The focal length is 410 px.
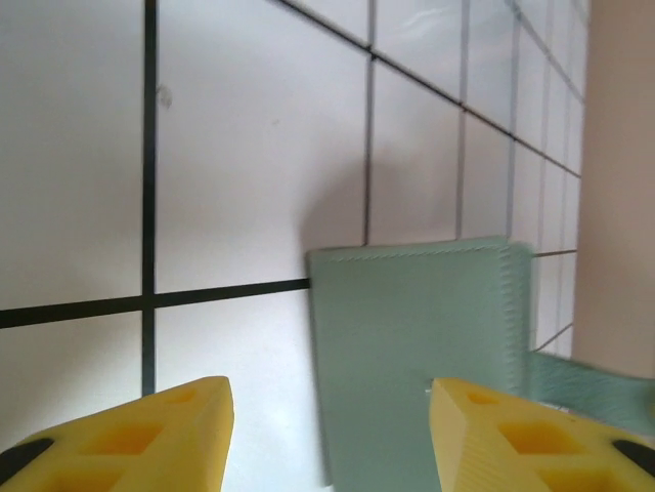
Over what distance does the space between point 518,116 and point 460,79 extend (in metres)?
0.12

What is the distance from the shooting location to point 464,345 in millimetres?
146

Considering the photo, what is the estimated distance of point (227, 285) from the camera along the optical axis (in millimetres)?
129

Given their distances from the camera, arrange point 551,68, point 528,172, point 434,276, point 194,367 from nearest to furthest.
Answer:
point 194,367 < point 434,276 < point 528,172 < point 551,68

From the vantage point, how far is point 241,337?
5.27 inches

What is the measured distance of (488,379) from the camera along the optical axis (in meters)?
0.15

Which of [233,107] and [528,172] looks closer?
[233,107]

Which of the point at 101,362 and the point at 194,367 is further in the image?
the point at 194,367

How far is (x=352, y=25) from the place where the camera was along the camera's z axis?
0.17 m

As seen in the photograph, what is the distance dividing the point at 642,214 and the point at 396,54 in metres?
0.55

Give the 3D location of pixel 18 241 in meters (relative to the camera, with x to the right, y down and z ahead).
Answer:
(-0.067, -0.002, 0.087)

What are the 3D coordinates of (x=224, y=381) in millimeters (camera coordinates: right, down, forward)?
(-22, 29, 89)

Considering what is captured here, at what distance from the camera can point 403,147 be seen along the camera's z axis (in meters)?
0.20

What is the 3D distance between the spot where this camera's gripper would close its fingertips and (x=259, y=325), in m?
0.05

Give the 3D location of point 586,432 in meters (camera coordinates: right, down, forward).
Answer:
(0.043, 0.030, 0.065)

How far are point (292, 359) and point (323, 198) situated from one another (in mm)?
63

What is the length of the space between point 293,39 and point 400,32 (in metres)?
0.08

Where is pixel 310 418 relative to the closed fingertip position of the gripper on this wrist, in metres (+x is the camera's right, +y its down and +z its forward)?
(-0.007, 0.034, 0.068)

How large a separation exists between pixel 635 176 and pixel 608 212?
58 millimetres

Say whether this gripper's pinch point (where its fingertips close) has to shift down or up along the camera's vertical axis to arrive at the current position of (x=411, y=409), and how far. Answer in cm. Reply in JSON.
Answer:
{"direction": "down", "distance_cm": 2.7}

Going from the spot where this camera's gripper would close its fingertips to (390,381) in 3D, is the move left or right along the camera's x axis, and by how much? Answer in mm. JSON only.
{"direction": "right", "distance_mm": 23}

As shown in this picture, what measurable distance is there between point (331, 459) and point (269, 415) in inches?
1.60

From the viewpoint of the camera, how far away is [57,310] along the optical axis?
94 mm

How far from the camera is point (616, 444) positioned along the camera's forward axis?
0.06m

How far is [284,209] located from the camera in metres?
0.15

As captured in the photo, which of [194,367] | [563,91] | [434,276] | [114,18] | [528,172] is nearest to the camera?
[114,18]

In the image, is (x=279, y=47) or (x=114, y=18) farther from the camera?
(x=279, y=47)
